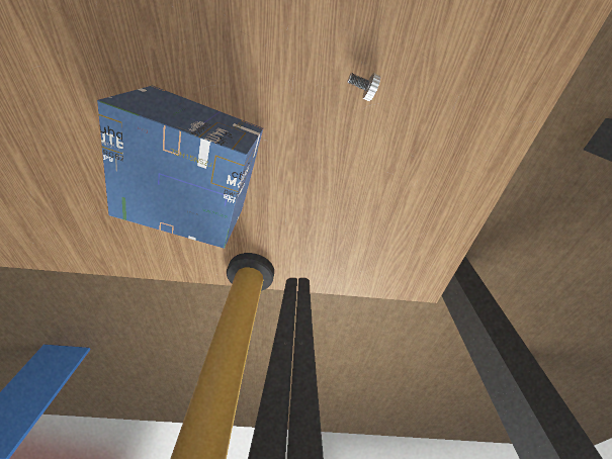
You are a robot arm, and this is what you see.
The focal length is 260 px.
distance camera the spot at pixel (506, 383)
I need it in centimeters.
107.5 centimeters
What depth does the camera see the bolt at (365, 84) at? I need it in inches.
11.6 inches
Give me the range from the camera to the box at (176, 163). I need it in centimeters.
27.9 centimeters
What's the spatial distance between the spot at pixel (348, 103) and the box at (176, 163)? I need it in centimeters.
21.8 centimeters
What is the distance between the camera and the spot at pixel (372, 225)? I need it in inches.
17.2 inches
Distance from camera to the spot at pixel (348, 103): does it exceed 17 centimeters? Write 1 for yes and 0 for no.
1
